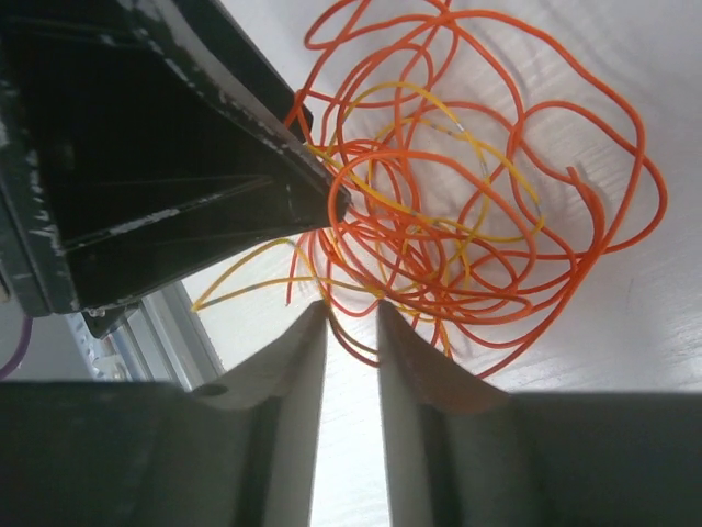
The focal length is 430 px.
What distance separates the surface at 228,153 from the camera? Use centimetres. Approximately 10.0cm
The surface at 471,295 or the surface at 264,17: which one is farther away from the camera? The surface at 264,17
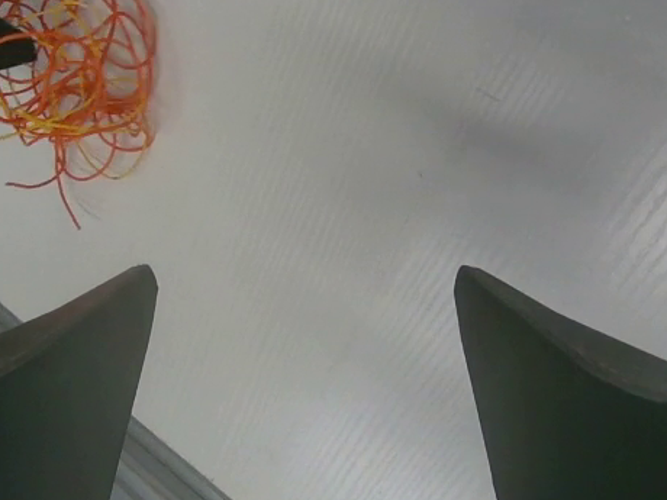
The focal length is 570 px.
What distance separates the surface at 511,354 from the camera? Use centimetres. Approximately 11.6cm
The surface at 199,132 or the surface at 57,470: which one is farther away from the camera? The surface at 199,132
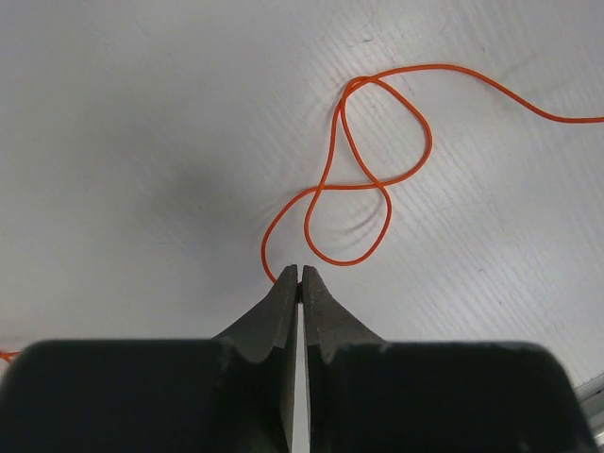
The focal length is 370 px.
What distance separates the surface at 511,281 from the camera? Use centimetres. Approximately 18.5cm
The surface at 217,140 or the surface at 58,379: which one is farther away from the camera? The surface at 217,140
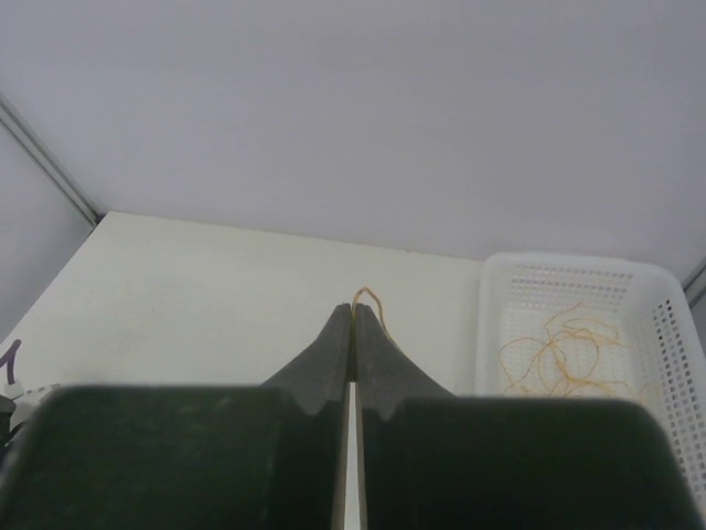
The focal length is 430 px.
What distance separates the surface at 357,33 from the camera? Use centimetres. Approximately 51.0cm
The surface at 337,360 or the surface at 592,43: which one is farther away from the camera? The surface at 592,43
